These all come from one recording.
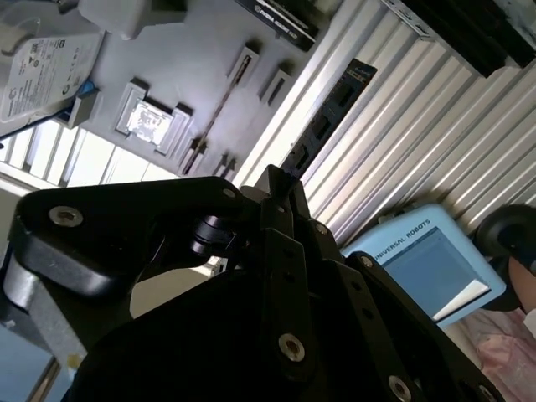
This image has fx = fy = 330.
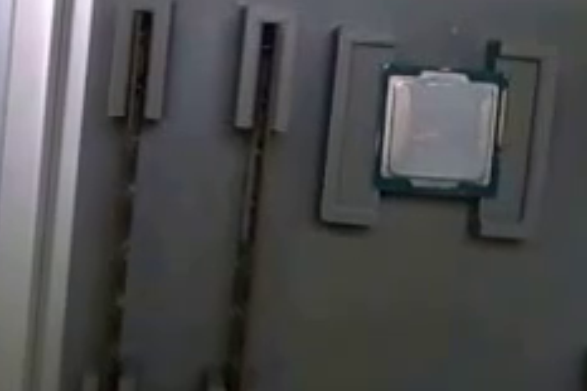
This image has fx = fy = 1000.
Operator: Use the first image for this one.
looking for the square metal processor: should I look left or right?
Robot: left
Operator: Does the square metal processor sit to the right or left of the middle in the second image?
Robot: right
